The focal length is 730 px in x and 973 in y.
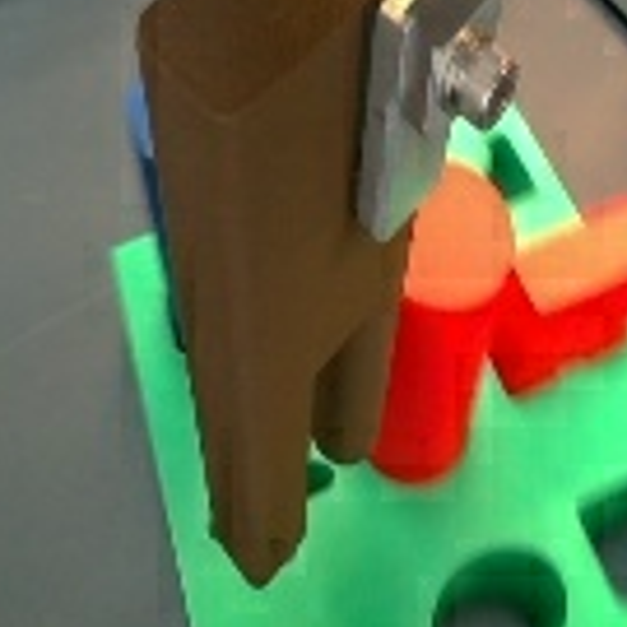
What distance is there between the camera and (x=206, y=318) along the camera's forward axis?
148 millimetres

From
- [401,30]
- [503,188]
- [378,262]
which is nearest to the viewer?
[401,30]

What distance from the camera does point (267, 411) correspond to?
0.168 metres

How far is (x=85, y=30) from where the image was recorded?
519 mm

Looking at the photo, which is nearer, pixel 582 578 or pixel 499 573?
pixel 582 578

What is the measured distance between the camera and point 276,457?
0.606 feet

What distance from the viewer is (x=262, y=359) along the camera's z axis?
6.03 inches

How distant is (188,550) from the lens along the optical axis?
0.303m

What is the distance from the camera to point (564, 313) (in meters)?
0.298

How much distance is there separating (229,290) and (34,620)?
0.260 metres

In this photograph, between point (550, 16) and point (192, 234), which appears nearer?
point (192, 234)

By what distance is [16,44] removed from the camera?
0.514 m

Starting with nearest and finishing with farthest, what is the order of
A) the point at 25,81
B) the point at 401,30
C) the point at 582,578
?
the point at 401,30
the point at 582,578
the point at 25,81

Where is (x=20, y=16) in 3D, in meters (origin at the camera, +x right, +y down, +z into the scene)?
(-0.217, -0.166, 0.527)

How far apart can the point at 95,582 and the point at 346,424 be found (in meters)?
0.179

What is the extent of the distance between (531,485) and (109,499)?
20.3cm

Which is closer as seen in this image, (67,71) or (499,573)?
(499,573)

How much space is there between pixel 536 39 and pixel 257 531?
1.303 ft

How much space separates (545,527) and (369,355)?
0.141 metres

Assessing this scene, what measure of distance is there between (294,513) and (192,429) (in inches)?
4.77

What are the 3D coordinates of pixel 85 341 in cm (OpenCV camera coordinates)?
(-12.8, 1.2, 40.6)

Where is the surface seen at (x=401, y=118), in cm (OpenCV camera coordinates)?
(1.6, -2.6, 13.0)

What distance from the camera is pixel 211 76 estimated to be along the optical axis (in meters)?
0.113
